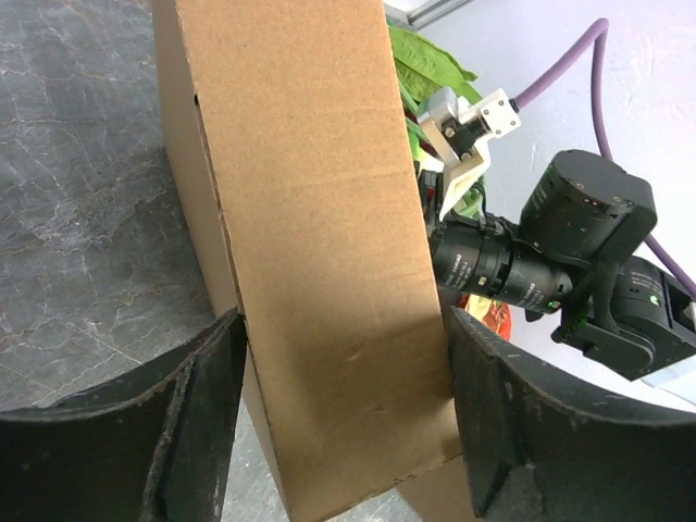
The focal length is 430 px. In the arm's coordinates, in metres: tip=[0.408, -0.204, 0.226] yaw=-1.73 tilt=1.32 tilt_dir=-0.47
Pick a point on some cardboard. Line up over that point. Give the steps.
Cardboard: pixel (286, 140)
Spot straight below the gripper: (347, 317)
Error right in the image ≈ -0.045 m
Error up in the image ≈ 0.041 m
Image right, in the arm's axes = (cos(yaw), sin(yaw)) = (cos(-1.73), sin(-1.73)) = (-0.159, -0.987)
Image up, in the arm's axes = (-sin(yaw), cos(yaw)) = (0.987, -0.159)
Move = error right * image right + error up * image up = -0.045 * (-0.159, -0.987) + 0.041 * (0.987, -0.159) = (0.048, 0.038) m
Goal = tip + move = (0.408, -0.204) + (0.048, 0.038) = (0.456, -0.166) m
Length of the move = sqrt(0.048^2 + 0.038^2) = 0.061 m
Lined up before moving (within 0.02 m)? 0.061 >= 0.02, so no
